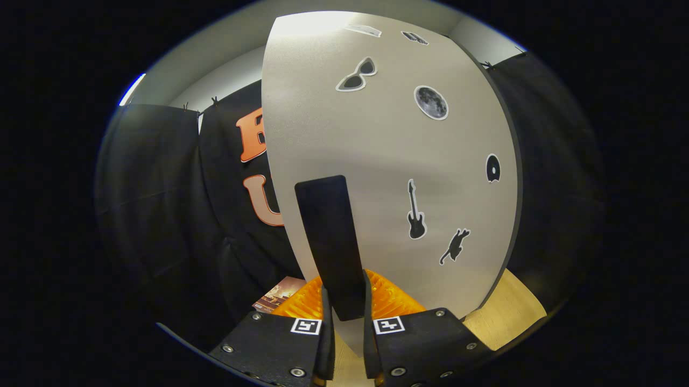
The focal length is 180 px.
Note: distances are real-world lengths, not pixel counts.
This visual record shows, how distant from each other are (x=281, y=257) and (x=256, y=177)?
447mm

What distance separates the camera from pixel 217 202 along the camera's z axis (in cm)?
76.1

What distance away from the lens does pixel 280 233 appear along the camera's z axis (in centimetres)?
77.1

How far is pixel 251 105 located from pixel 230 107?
0.672ft

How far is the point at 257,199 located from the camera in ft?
2.490

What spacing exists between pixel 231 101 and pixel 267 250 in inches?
43.36

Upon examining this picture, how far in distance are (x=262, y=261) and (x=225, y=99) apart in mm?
1240

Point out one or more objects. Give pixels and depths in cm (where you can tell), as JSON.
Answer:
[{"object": "light wooden worktop", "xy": [503, 314]}, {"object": "guitar", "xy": [414, 216]}, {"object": "cabinet door", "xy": [387, 162], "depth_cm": 15.8}, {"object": "small printed card", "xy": [280, 294]}, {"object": "moon", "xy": [430, 102]}, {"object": "cat", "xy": [455, 245]}]

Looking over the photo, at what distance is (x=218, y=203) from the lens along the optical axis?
2.501ft

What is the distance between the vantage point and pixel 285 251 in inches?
29.64

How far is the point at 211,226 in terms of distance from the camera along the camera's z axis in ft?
2.388

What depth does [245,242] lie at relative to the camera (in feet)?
2.571

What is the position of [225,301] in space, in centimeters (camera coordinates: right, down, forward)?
(-68.3, 64.0, 63.1)

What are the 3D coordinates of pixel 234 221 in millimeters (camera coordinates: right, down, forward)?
(-594, 123, 777)

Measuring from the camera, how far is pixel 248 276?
73.0cm
